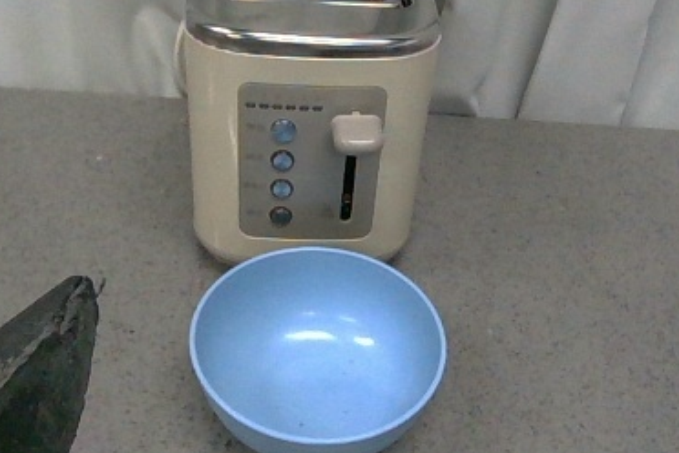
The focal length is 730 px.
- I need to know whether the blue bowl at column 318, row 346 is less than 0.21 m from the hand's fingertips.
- No.
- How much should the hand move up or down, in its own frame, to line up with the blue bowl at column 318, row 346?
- Down: 0.248 m.
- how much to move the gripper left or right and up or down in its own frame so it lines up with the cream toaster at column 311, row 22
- Left: 0.017 m / down: 0.066 m.
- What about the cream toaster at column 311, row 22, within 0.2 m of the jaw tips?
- No.
